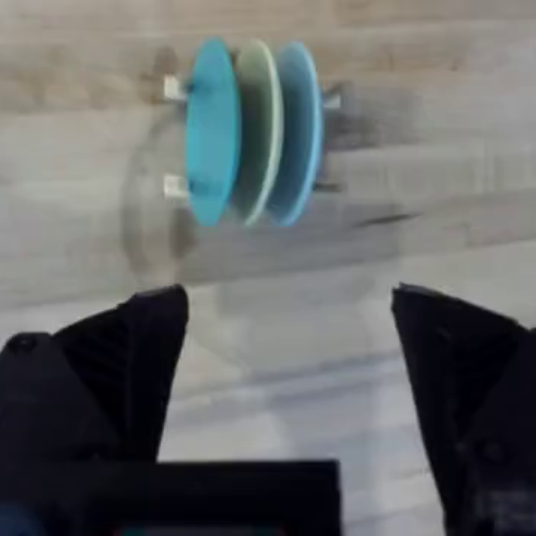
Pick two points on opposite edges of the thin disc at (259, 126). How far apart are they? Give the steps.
True size ≈ 10.1 cm
Edges: (257, 219), (261, 42)
Size in pixels = √((261 − 257)² + (219 − 42)²) = 177 px
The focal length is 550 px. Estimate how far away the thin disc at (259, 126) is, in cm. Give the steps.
Depth = focal length × true size / size in pixels = 550 × 10.1 / 177 = 31.4 cm
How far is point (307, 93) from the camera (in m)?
0.30
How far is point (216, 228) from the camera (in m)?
0.41
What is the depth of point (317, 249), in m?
0.43
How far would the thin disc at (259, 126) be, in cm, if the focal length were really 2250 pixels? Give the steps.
Depth = focal length × true size / size in pixels = 2250 × 10.1 / 177 = 128.4 cm
